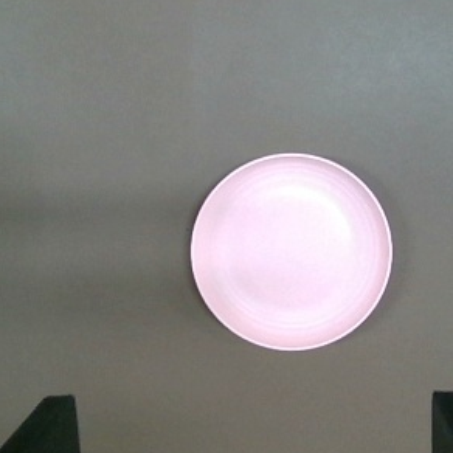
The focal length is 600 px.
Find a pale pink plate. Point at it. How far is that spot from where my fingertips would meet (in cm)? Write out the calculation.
Where the fingertips would meet: pixel (256, 405), depth ≈ 16.4 cm
Pale pink plate: pixel (289, 238), depth ≈ 60.4 cm
Ahead = object depth − fingertip depth = 60.4 − 16.4 = 44.0 cm
Right of the fingertips ≈ 0.5 cm
Down from the fingertips ≈ -0.9 cm
Straight-line distance = √(ahead² + right² + down²) = √(44.0² + 0.5² + (-0.9)²) = 44.0 cm
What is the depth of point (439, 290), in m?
0.61
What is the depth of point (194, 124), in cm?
59.9
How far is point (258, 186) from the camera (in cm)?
59.5
